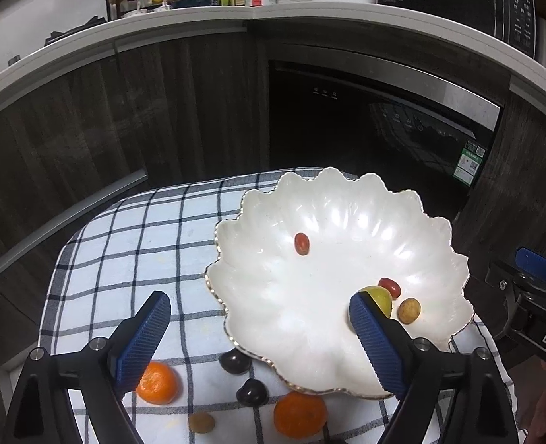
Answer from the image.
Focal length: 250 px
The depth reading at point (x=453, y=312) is 18.6 cm.
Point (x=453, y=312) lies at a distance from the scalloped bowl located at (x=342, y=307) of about 12.6 cm.
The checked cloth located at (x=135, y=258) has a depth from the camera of 29.5 cm.
